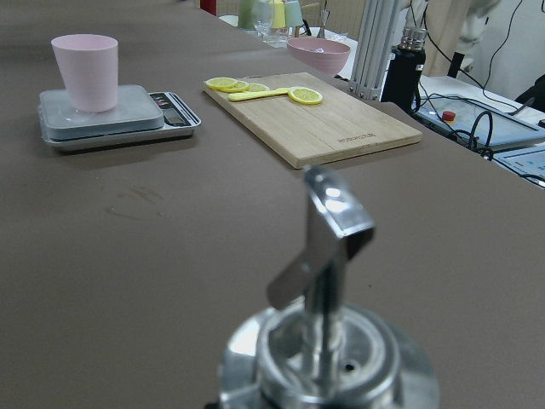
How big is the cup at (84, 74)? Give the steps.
Physical size: about 10.4 cm
Endpoints: (84, 34), (84, 110)
Size in pixels = 110 - 34 = 76 px
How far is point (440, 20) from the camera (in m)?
1.28
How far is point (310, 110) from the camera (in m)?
0.66
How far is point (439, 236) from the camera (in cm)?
42.7
